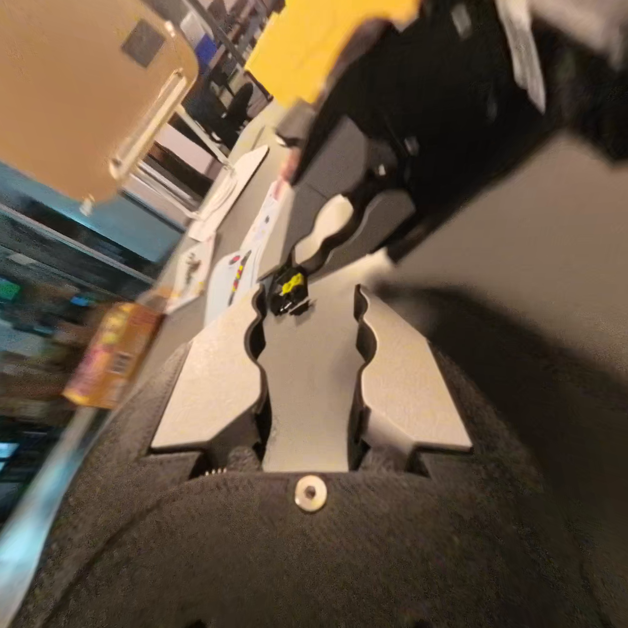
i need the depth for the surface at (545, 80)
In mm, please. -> 85 mm.
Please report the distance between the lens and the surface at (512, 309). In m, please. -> 0.126 m.
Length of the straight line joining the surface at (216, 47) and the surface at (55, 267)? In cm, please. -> 370.1 cm.
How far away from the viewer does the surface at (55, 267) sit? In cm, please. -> 371.6 cm.
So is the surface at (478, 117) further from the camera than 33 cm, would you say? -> No.
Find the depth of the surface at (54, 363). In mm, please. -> 2125 mm.
